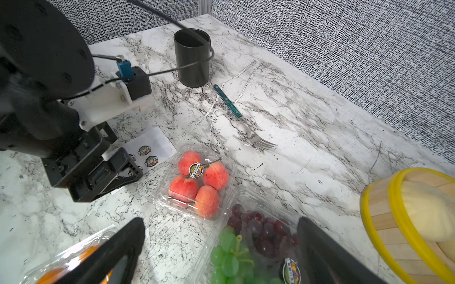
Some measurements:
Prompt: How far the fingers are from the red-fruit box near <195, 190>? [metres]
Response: 0.145 metres, roughly.

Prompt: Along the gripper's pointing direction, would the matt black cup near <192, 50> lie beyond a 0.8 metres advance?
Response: no

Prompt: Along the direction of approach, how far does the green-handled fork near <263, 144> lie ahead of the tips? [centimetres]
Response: 23.4 centimetres or so.

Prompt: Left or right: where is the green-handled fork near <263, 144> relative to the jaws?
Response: Pretty sure it's right.

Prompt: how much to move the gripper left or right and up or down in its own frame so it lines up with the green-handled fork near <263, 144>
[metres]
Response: The gripper should go 0.085 metres right and 0.074 metres down.

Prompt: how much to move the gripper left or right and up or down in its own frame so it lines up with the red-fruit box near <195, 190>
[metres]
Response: The sideways and vertical offset from the gripper's axis to the red-fruit box near <195, 190> is 0.041 metres left and 0.081 metres down.

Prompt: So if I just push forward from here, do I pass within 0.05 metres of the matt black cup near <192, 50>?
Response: no

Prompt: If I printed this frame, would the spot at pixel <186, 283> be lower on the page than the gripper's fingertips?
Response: Yes.

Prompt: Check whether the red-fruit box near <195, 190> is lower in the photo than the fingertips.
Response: No.

